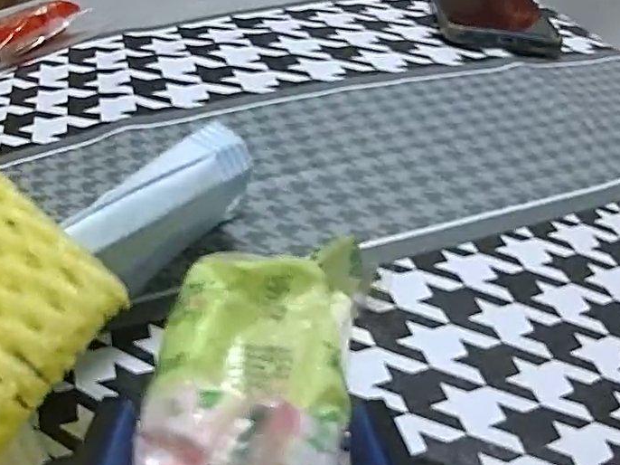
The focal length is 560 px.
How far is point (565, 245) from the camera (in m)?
0.173
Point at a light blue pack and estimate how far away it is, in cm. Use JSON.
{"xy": [170, 195], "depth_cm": 15.0}
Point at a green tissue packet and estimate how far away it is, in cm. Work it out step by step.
Pixel: (251, 376)
Opposite edges: (147, 394), (350, 415)
Size in pixels = √((350 - 147)² + (415 - 394)²) = 204 px
True size ≈ 4.3 cm
Depth = focal length × true size / size in pixels = 560 × 4.3 / 204 = 11.8 cm
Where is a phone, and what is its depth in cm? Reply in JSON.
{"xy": [491, 5], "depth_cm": 30.7}
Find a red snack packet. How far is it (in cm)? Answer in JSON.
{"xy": [25, 28], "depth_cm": 32.0}
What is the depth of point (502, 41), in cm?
28.0
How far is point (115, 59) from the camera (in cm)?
30.9
